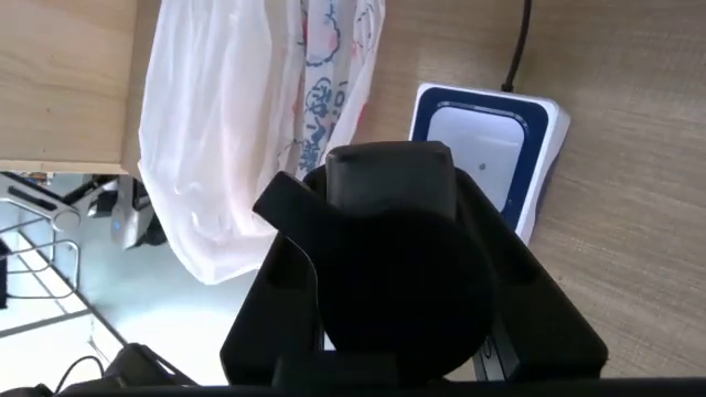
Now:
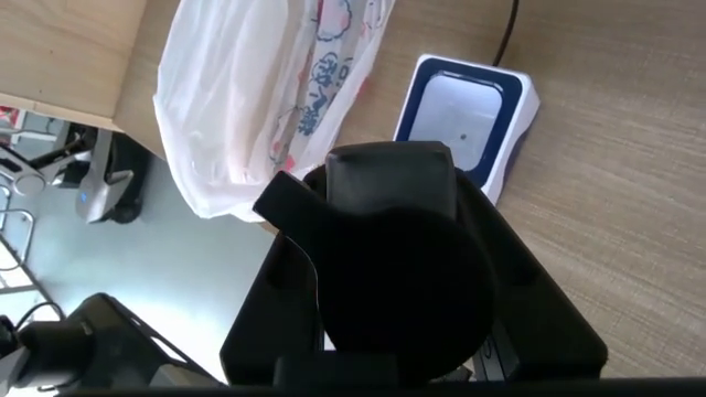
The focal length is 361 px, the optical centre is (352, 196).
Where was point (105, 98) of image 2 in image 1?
[109, 145]
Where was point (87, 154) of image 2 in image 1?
[114, 184]
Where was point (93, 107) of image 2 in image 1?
[99, 155]
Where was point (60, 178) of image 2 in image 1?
[93, 209]
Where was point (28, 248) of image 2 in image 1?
[78, 275]
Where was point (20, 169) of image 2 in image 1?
[55, 207]
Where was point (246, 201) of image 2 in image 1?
[256, 257]
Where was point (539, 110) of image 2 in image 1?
[571, 128]
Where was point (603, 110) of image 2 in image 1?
[653, 120]
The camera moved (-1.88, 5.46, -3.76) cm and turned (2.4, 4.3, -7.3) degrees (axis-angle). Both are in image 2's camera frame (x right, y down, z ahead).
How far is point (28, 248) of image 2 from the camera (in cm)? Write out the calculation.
Same point in image 1: (78, 275)
Lens distortion: small
With the camera's turn undone = (78, 275) rotated by (-2.4, -4.3, 7.3) degrees = (20, 257)
Parallax in y = 257 - 248 = 9 px, too small to triangulate
Depth by eye ≈ 252.6 cm
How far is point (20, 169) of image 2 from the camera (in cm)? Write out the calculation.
Same point in image 1: (55, 207)
Lens distortion: small
With the camera's turn undone = (55, 207) rotated by (-2.4, -4.3, 7.3) degrees = (7, 181)
Parallax in x = 7 - 20 = -13 px
Pixels from centre = 7 - 352 = -345 px
Depth = (focal length × move right - pixels from centre × move ahead) / parallax = (361 × (-1.88) - (-345) × (-3.76)) / (-13) = (-678.68 - 1297.2) / (-13) = -1975.88 / (-13) = 152.0 cm
